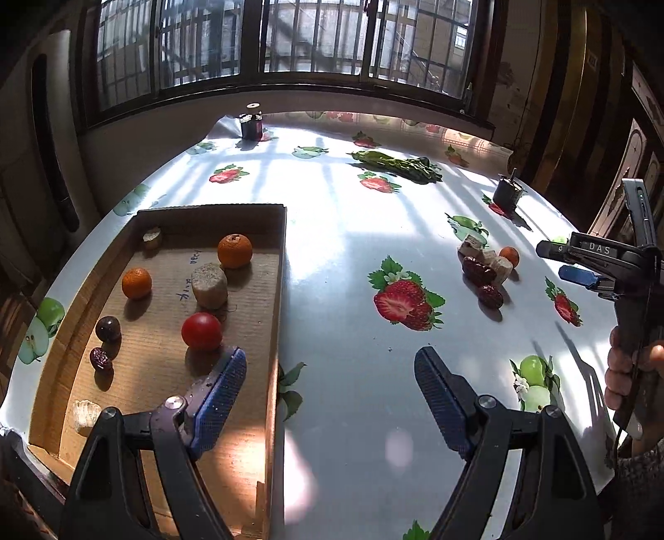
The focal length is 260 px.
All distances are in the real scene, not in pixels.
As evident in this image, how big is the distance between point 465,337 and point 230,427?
0.692 ft

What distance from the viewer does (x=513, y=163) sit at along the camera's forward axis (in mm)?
1157

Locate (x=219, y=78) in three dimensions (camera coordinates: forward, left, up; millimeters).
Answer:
(996, 626, 1127)

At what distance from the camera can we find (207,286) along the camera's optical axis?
185 millimetres

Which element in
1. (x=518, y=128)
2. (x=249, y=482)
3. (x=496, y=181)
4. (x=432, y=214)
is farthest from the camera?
(x=518, y=128)

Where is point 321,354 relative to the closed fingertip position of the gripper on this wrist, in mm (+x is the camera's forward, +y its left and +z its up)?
(61, 7, -23)

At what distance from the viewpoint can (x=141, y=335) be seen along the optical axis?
175mm

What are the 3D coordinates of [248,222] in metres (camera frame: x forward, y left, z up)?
(0.272, 0.092, 0.064)

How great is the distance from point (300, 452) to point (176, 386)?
0.332 feet

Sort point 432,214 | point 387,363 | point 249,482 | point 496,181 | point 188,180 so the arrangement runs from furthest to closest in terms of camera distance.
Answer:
point 496,181 > point 188,180 > point 432,214 > point 387,363 > point 249,482

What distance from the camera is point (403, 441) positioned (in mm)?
147

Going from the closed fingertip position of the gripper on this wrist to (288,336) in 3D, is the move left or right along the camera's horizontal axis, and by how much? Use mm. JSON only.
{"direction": "left", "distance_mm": 34}

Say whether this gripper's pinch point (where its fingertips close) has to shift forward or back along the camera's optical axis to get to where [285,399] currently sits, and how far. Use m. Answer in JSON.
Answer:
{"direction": "forward", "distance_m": 0.033}

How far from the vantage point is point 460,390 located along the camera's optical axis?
79mm

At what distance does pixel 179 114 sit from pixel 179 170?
3.488 feet

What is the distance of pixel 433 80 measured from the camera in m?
1.055

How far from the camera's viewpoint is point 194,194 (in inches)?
13.88

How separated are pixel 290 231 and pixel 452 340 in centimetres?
21.1

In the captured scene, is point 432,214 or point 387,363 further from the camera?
point 432,214

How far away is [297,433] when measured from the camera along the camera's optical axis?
0.482 feet

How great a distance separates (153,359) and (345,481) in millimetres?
170

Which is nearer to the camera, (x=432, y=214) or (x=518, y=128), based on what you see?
(x=432, y=214)

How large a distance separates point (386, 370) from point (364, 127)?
64.0 centimetres

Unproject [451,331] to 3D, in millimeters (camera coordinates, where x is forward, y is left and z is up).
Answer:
(215, -112, -48)

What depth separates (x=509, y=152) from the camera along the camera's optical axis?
0.569m

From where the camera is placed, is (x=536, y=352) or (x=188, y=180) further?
(x=188, y=180)

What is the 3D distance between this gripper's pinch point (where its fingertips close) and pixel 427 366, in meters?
0.052
